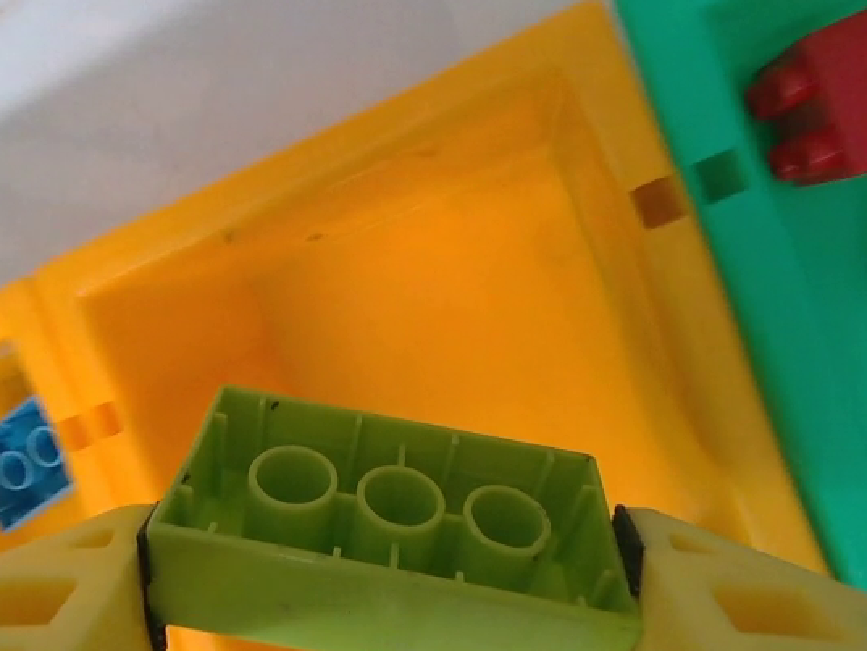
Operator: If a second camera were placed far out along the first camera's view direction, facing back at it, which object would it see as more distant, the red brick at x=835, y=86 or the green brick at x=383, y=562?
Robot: the green brick
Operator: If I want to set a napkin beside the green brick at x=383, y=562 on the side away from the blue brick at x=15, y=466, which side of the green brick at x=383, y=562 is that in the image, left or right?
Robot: right
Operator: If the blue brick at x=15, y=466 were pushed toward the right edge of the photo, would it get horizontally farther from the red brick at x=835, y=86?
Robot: no
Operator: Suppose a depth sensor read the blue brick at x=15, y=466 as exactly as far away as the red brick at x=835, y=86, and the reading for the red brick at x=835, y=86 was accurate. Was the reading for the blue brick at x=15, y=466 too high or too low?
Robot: too low
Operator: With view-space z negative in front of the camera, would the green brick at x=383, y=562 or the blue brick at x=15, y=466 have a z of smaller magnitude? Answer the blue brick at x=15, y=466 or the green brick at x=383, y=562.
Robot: the green brick
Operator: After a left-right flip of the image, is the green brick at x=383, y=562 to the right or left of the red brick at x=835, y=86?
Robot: right
